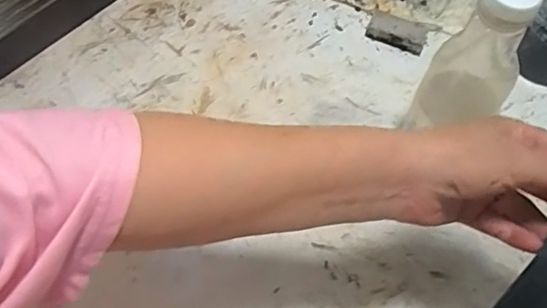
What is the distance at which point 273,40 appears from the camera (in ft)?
2.152

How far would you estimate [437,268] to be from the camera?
20.34 inches

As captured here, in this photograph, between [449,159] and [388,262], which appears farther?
[388,262]

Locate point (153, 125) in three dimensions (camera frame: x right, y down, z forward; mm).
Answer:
(-66, -16, 299)

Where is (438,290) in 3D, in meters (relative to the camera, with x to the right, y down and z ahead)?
(0.149, 0.122, 0.507)

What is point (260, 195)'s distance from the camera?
0.301 m

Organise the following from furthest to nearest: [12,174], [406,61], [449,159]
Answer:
[406,61], [449,159], [12,174]

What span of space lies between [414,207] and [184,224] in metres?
0.128

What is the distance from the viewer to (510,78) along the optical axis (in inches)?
18.33

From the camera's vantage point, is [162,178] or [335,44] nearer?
[162,178]

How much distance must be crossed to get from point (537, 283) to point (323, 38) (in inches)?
16.22

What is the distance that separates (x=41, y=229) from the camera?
0.920 ft

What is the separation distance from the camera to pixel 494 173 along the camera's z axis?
293 millimetres

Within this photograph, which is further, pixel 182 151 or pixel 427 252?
pixel 427 252

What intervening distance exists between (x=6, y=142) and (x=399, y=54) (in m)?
0.487

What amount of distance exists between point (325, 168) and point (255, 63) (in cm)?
35.5

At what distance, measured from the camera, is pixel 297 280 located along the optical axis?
0.506 m

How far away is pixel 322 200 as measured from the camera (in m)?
0.306

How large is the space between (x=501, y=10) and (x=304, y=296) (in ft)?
0.955

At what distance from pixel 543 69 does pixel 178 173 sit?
48.3 centimetres

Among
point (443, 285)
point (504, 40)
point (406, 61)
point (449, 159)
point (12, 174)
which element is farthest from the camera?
point (406, 61)

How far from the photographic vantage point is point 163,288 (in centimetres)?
49.9

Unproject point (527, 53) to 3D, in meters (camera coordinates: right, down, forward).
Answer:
(0.286, -0.114, 0.603)
